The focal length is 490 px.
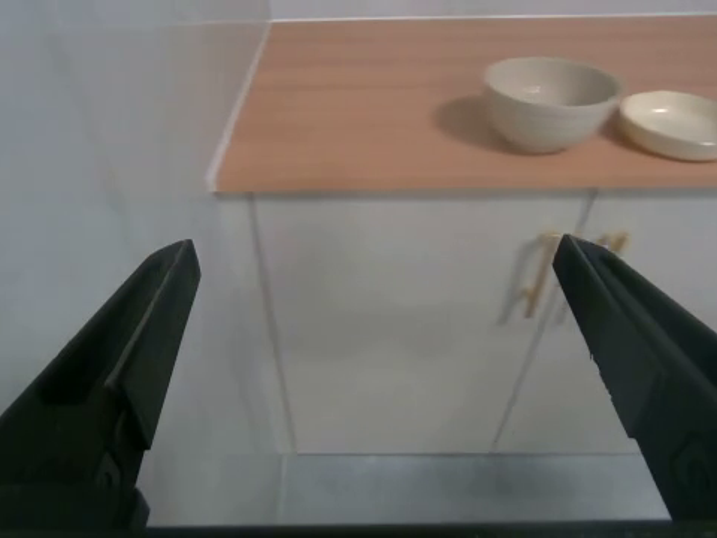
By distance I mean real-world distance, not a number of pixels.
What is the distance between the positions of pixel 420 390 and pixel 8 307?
26.84 inches

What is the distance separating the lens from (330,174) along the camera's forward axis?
50.4 cm

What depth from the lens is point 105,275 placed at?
0.289 m

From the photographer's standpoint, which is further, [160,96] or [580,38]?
[580,38]

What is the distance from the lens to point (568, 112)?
48.8 cm

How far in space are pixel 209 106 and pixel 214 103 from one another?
0.042ft

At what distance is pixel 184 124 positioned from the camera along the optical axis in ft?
1.363

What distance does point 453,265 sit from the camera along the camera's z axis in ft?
2.006

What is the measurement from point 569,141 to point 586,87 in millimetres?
100

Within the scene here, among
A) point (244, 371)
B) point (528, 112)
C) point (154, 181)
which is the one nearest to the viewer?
point (154, 181)

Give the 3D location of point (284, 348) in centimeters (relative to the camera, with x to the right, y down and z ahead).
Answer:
(-11.0, 11.8, 71.3)

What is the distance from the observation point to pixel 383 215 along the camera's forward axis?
54.9cm

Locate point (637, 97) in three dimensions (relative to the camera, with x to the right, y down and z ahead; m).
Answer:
(0.341, -0.210, 0.604)

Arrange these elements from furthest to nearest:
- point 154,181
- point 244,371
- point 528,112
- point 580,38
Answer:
point 580,38
point 244,371
point 528,112
point 154,181

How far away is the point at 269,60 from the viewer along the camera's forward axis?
0.725m

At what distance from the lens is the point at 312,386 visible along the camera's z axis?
0.786 m

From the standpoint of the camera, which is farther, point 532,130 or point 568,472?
point 568,472

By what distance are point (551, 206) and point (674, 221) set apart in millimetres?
156

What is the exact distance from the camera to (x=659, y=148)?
54.3 cm

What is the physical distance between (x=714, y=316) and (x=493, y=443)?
448mm

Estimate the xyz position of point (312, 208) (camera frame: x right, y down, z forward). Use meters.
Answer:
(-0.052, -0.067, 0.537)

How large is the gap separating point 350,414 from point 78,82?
0.712m

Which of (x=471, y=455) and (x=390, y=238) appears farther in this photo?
(x=471, y=455)
